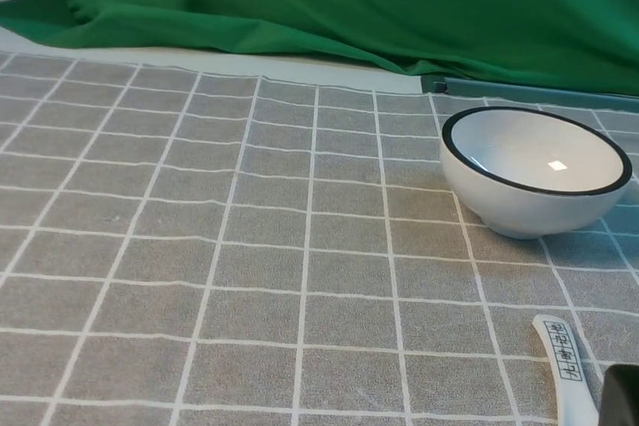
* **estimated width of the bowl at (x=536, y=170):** 10.5 cm.
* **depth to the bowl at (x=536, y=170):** 44.6 cm.
